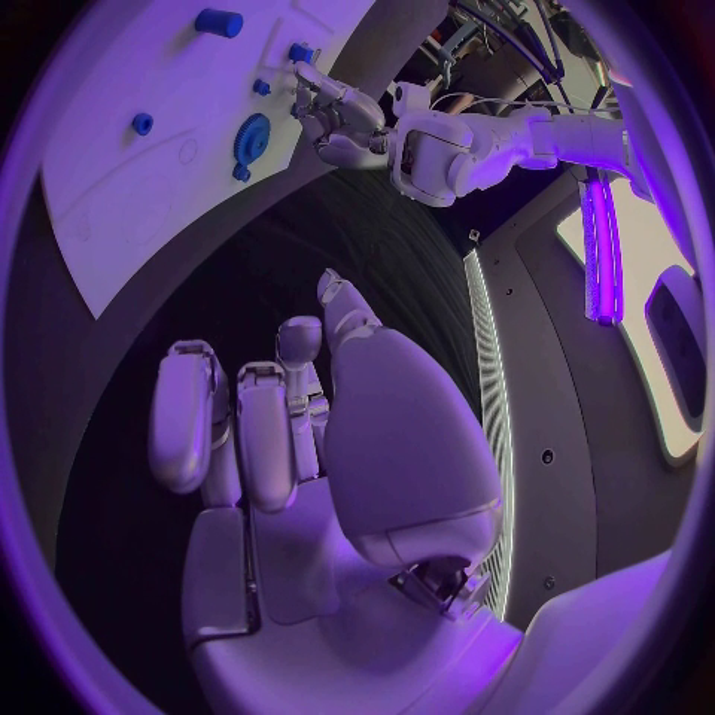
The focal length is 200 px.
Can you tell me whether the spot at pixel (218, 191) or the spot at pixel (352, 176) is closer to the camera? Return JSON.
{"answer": "spot at pixel (218, 191)"}
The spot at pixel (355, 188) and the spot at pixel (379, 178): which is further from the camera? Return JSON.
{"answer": "spot at pixel (379, 178)"}
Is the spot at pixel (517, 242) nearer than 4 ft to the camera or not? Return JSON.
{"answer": false}
